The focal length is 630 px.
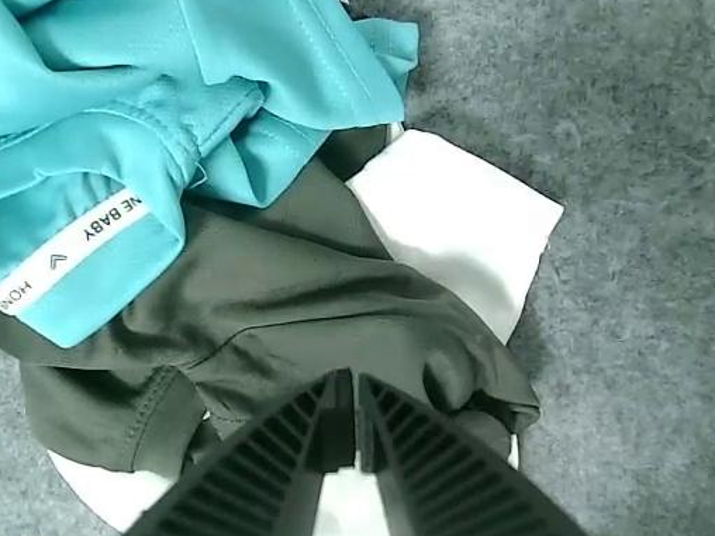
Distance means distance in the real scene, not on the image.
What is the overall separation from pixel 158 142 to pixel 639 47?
0.178m

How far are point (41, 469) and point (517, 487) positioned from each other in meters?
0.267

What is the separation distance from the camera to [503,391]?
21.6 cm

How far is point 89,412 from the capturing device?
227 millimetres

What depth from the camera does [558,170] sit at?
0.805ft

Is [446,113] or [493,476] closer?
[493,476]

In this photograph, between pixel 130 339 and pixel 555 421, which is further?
pixel 555 421

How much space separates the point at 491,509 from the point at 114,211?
14.9cm

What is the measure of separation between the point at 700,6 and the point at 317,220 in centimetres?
16.4

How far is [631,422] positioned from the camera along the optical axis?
0.248 meters

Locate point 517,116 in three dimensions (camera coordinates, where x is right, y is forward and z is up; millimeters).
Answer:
(62, 247, 59)

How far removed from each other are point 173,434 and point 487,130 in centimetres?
16.4

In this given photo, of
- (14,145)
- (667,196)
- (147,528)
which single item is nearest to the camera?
(147,528)

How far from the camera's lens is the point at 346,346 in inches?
8.22

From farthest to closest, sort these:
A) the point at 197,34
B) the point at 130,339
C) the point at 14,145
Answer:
the point at 130,339 → the point at 14,145 → the point at 197,34

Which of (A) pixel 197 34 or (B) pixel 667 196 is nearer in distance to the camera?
(A) pixel 197 34

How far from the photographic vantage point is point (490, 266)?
0.783ft

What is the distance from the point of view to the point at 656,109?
23.8cm

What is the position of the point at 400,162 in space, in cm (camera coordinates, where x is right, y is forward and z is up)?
(1.5, 22.7, 3.8)

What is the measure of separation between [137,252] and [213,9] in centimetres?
7.4

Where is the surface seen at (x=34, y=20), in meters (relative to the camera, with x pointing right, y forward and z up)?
(-0.086, 0.176, 0.066)

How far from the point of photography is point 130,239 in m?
0.195

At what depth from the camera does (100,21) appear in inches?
6.88
